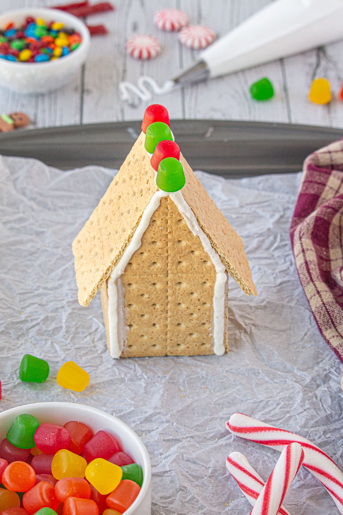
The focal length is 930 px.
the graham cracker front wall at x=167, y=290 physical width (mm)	63
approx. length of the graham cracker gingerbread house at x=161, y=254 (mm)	121
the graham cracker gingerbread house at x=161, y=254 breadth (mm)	83
